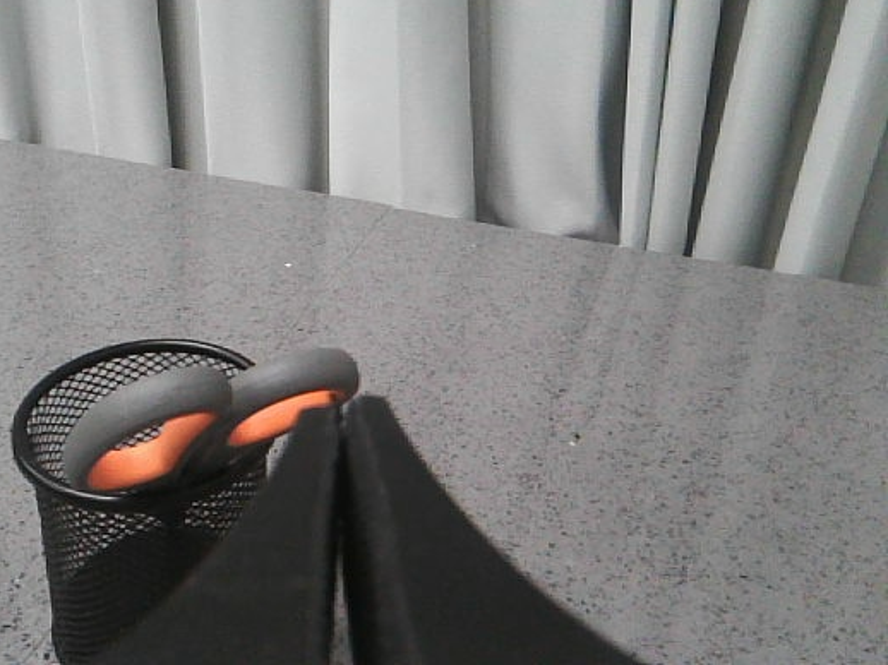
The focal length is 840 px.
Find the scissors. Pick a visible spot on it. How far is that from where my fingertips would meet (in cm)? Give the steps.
Where the fingertips would meet: pixel (351, 463), depth ≈ 11.7 cm
Scissors: pixel (174, 449), depth ≈ 22.9 cm
Ahead = object depth - fingertip depth = 22.9 - 11.7 = 11.2 cm
Right of the fingertips ≈ -4.7 cm
Down from the fingertips ≈ 2.6 cm
Distance = √(ahead² + right² + down²) = √(11.2² + (-4.7)² + 2.6²) = 12.4 cm
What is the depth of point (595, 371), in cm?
49.9
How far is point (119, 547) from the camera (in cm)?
26.0
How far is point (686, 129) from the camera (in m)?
0.63
